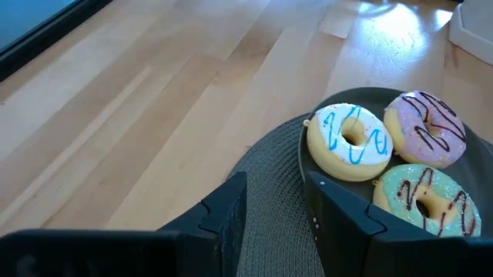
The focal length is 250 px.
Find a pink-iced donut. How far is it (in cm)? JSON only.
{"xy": [424, 124], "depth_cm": 24.1}
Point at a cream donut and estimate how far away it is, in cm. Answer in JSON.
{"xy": [353, 158], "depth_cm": 22.4}
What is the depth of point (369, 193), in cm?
24.0
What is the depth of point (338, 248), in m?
0.070
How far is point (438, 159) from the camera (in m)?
0.231
